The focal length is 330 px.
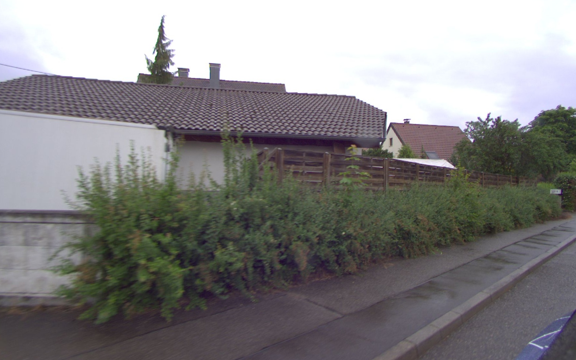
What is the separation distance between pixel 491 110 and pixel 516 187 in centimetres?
596

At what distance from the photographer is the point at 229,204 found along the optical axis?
401 centimetres

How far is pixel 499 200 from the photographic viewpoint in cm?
984

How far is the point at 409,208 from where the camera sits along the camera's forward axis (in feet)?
21.2

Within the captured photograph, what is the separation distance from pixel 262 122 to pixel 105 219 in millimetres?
4987

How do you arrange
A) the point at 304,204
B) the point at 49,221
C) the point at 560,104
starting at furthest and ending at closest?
the point at 560,104
the point at 304,204
the point at 49,221

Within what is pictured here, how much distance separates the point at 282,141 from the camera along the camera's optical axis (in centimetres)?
790

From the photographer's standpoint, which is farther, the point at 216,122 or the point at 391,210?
the point at 216,122

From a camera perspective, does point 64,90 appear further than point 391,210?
Yes

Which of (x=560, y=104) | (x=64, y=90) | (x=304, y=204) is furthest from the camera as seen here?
(x=560, y=104)

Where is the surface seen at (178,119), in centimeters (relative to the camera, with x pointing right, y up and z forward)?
(-246, 131, 725)

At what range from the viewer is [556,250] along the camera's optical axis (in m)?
7.24

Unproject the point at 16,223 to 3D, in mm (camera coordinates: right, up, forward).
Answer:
(-3015, -467, 3531)

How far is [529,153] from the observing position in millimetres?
16992

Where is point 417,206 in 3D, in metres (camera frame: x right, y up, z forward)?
(2.68, -0.53, 6.86)

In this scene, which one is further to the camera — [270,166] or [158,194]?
[270,166]

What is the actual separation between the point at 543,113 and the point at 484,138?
121 ft

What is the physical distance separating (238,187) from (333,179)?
2186 mm

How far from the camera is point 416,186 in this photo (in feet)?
27.3

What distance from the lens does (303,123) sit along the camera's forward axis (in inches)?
322

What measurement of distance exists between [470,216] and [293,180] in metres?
5.39

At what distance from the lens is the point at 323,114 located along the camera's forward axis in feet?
30.4

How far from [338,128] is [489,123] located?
13827 millimetres
